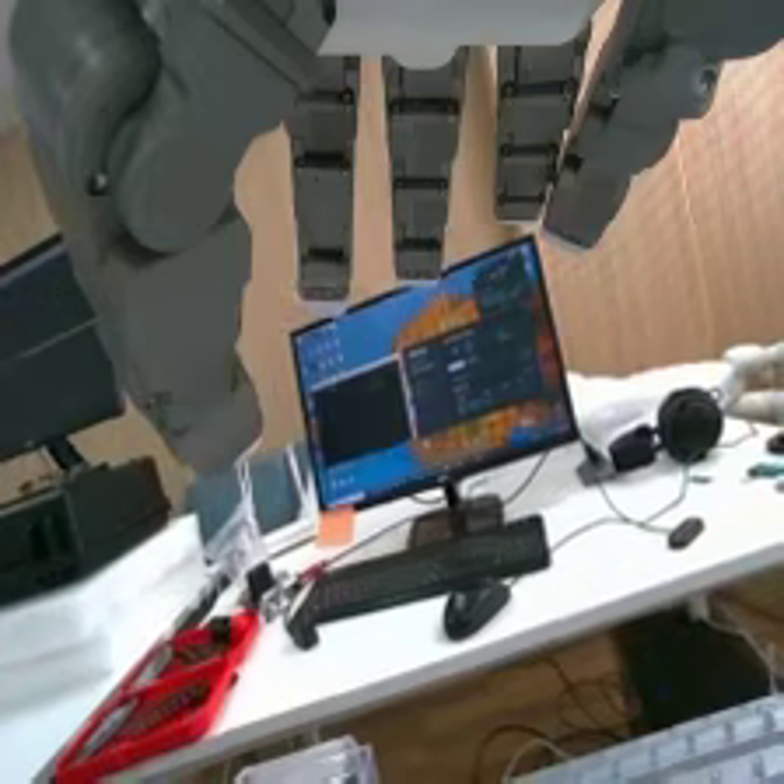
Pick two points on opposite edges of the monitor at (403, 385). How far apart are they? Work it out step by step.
Actual size ≈ 53.4 cm
Edges: (305, 418), (555, 337)
Size in pixels = √((555 - 305)² + (418 - 337)²) = 263 px
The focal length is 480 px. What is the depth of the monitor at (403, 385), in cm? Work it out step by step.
Distance = focal length · actual size / size in pixels = 480 · 53.4 / 263 = 97.5 cm
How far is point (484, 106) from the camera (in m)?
2.542
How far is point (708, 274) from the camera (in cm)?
242.0
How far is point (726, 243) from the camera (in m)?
2.415
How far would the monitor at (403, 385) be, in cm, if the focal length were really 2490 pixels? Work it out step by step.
Distance = focal length · actual size / size in pixels = 2490 · 53.4 / 263 = 505.6 cm
